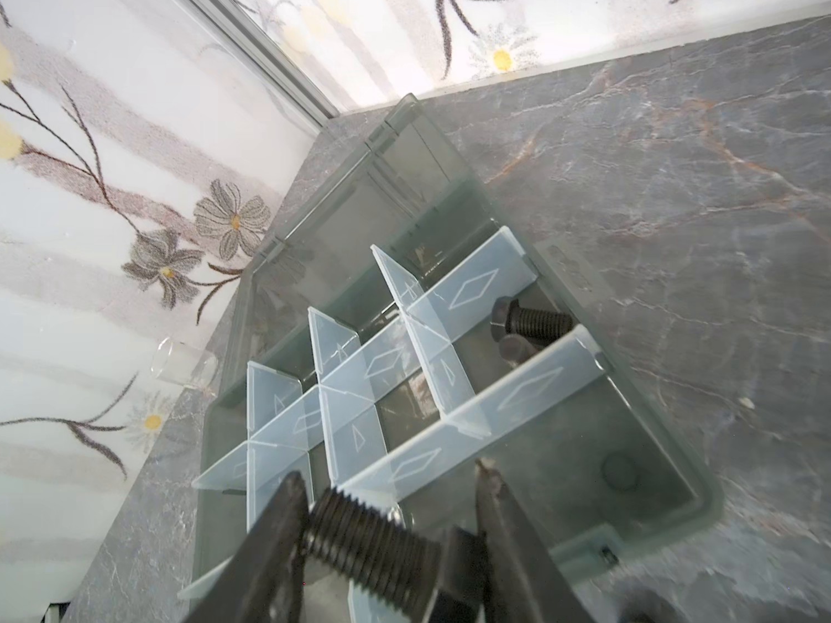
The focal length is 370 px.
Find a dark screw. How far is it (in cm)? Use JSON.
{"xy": [541, 324], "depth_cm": 20.2}
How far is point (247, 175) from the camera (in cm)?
55.1
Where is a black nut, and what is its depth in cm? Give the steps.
Location: (504, 305)
Edge pixels: (492, 338), (509, 297)
Size in the image = sqrt((509 - 492)^2 + (338 - 297)^2) = 44 px
Physical size: about 2.4 cm
Distance = focal length * physical size / size in the image = 370 * 2.4 / 44 = 20.2 cm
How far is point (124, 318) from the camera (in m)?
0.486
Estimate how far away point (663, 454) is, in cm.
16.1
